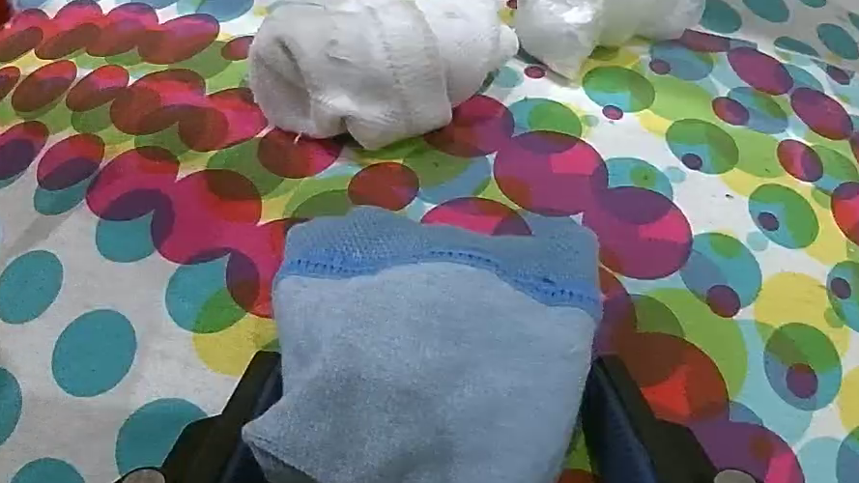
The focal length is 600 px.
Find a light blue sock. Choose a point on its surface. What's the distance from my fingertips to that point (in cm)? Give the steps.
Where the fingertips would meet: at (442, 379), depth ≈ 12.9 cm
Light blue sock: at (437, 348), depth ≈ 9.1 cm
Forward = object depth - fingertip depth = 9.1 - 12.9 = -3.8 cm
Right of the fingertips ≈ -0.1 cm
Down from the fingertips ≈ -1.6 cm
Distance = sqrt(forward^2 + right^2 + down^2) = sqrt((-3.8)^2 + (-0.1)^2 + (-1.6)^2) = 4.1 cm
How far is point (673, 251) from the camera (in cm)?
14.7
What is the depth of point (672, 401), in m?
0.122
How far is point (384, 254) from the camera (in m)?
0.110
